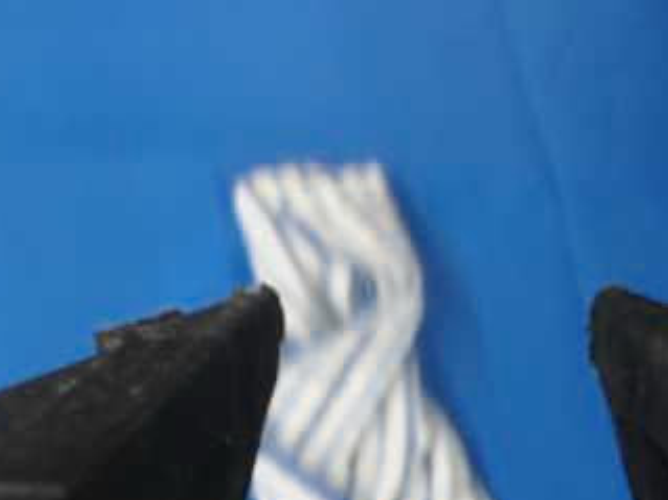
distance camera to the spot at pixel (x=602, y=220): 23.5 in.
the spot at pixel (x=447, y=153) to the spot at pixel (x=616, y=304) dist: 18.6 in.
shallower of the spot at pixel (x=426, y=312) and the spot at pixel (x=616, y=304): The spot at pixel (x=616, y=304).
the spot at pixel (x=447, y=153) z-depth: 24.0 in.
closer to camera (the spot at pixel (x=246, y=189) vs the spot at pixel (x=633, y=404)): The spot at pixel (x=633, y=404).
